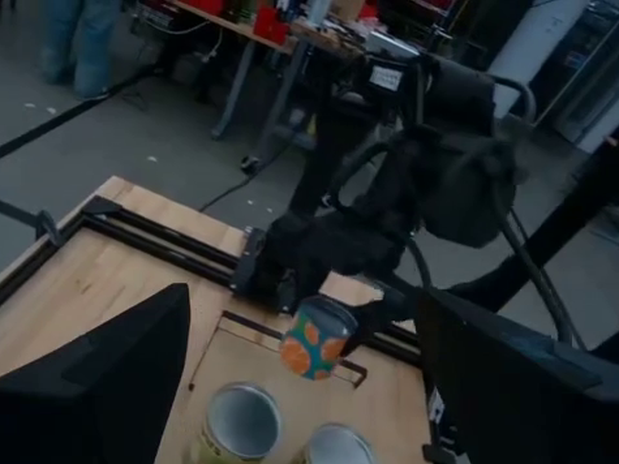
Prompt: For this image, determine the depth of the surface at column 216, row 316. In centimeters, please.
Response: 74.3

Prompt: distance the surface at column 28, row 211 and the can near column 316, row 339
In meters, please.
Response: 1.894

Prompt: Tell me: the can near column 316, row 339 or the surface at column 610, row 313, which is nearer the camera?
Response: can near column 316, row 339

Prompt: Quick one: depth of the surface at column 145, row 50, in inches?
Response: 145.1

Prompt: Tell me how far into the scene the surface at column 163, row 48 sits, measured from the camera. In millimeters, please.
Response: 3328

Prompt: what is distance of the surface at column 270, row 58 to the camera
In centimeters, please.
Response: 350.7

